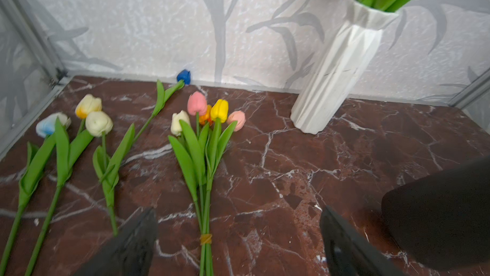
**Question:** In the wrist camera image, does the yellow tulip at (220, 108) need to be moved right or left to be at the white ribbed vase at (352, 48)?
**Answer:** right

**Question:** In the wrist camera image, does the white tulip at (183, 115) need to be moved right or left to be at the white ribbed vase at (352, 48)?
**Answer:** right

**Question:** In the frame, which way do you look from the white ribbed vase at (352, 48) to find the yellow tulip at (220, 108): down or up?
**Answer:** down

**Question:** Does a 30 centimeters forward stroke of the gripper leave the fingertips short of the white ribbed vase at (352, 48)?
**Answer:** No.

